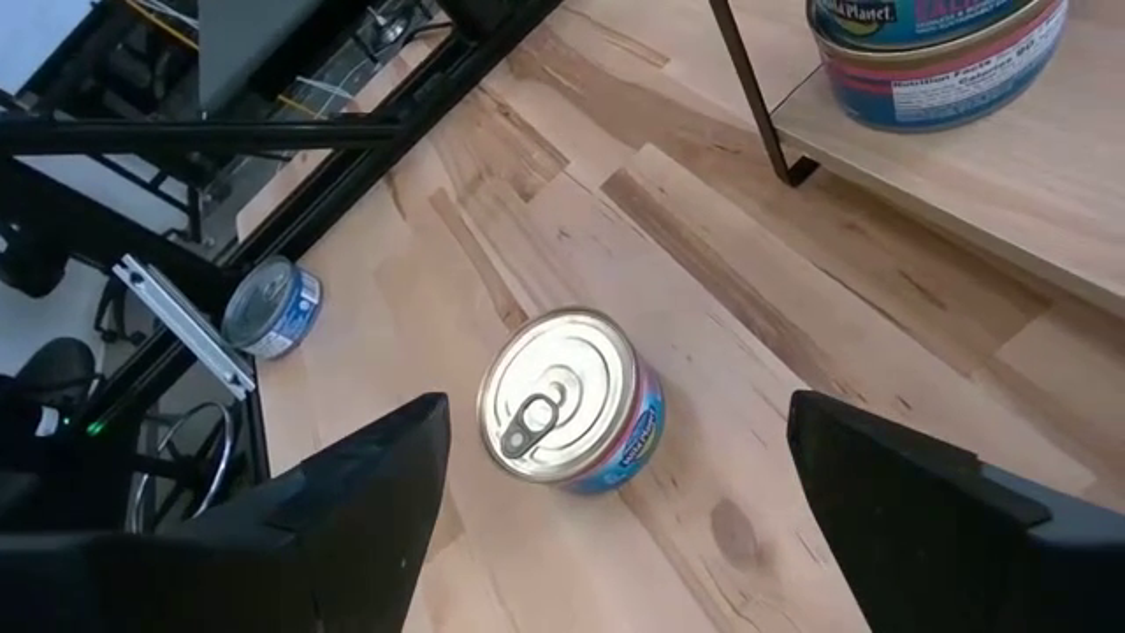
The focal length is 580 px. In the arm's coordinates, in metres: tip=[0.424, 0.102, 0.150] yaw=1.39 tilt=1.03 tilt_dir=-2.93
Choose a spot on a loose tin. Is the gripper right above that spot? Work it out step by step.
Loose tin: pixel (566, 405)
Spot straight below the gripper: (815, 549)
Error right in the picture ≈ -0.082 m
Error up in the picture ≈ 0.059 m
Picture right, in the arm's axes = (cos(yaw), sin(yaw)) = (cos(1.39), sin(1.39)) = (0.180, 0.984)
Picture up, in the arm's axes = (-sin(yaw), cos(yaw)) = (-0.984, 0.180)
Move = error right × picture right + error up × picture up = -0.082 × (0.180, 0.984) + 0.059 × (-0.984, 0.180) = (-0.073, -0.070) m
Goal = tip + move = (0.424, 0.102) + (-0.073, -0.070) = (0.351, 0.032) m
Length of the move = √((-0.073)² + (-0.070)²) = 0.101 m
Lined up (within 0.02 m)? 0.101 ≥ 0.02, so no
